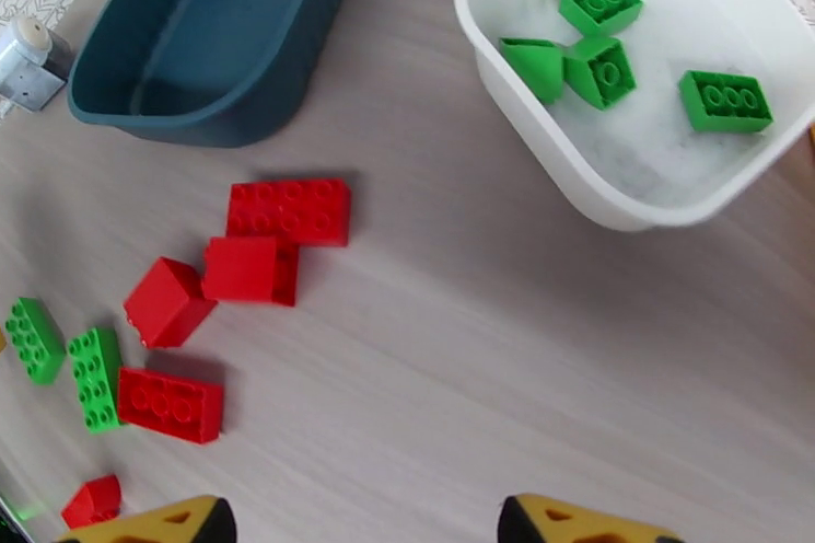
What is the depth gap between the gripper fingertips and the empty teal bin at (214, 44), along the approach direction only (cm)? 26.5 centimetres.
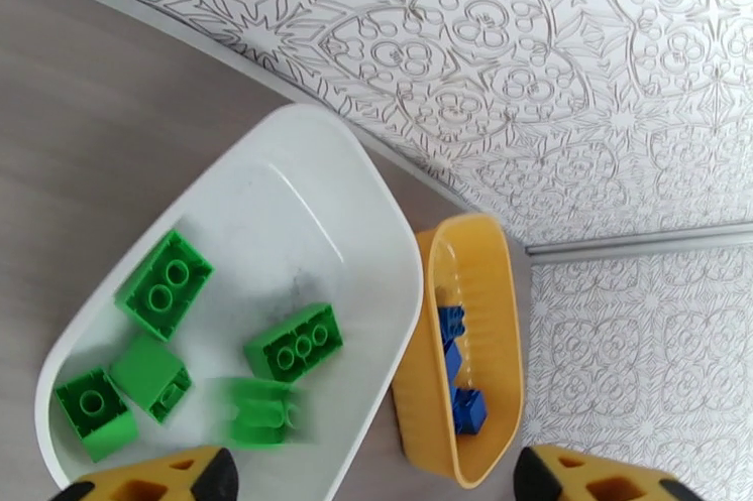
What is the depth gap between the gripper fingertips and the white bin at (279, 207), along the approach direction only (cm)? 20.5 centimetres.
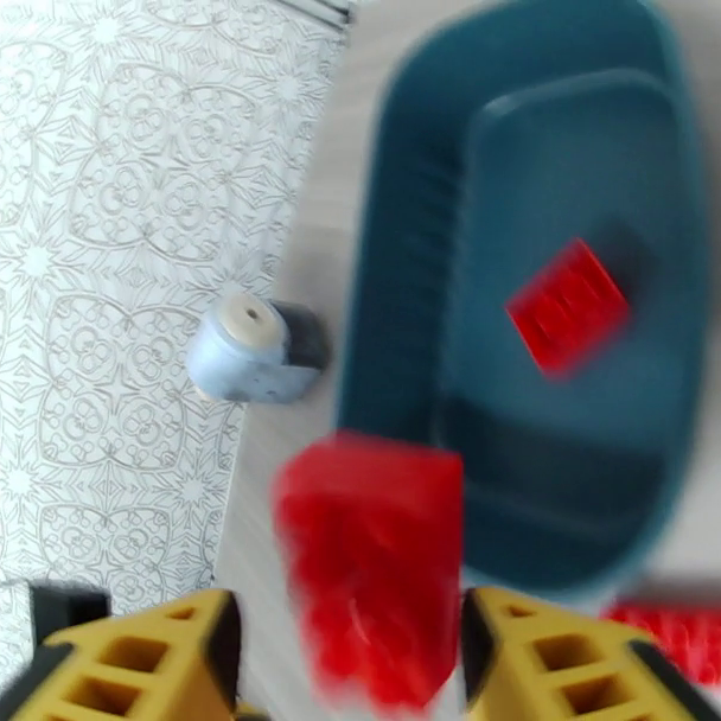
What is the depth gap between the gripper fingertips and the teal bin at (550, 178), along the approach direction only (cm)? 18.2 centimetres.
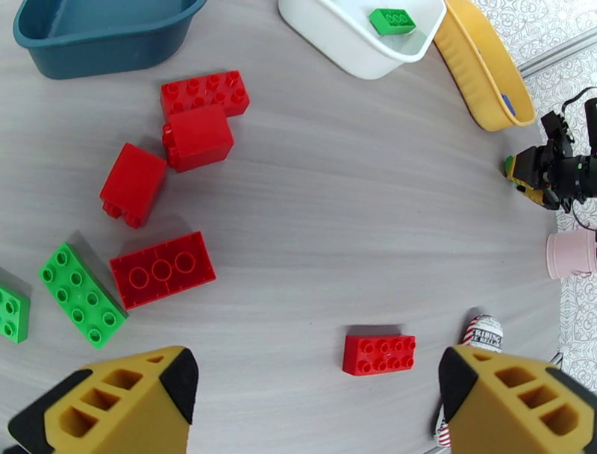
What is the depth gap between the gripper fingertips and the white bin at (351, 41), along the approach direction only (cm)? 23.1 centimetres.
